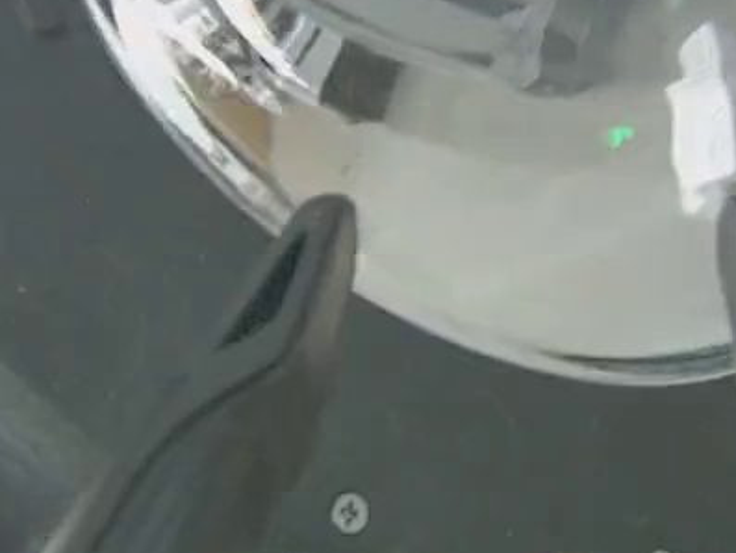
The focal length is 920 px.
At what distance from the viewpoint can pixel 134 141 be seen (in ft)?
0.69

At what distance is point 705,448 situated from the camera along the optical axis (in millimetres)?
214

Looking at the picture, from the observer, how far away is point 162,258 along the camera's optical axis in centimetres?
20.4

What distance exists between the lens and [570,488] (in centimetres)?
20.4

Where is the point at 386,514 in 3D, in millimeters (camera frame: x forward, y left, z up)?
(195, -5, -48)

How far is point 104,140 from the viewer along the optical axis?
0.21 meters

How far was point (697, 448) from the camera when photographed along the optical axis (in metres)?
0.21

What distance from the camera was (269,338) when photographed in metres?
0.10

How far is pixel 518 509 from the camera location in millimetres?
200

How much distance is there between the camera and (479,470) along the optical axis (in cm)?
20.2
